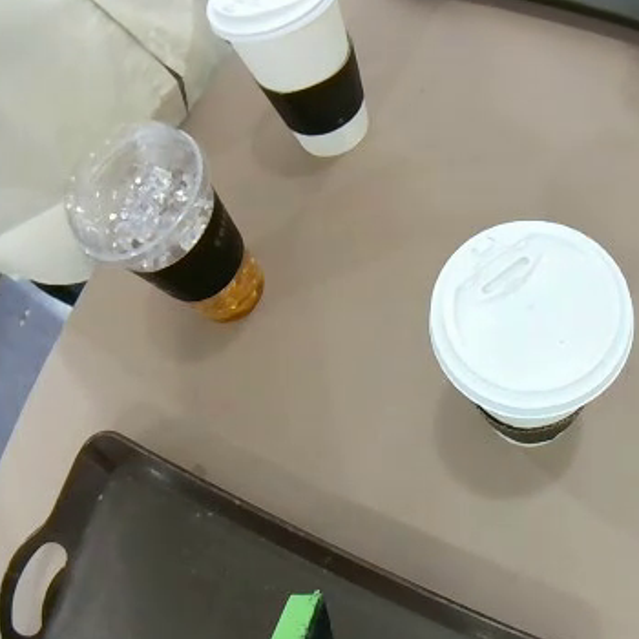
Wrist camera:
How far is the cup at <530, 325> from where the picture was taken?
~27.4 cm

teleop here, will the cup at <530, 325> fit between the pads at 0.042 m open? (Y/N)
N

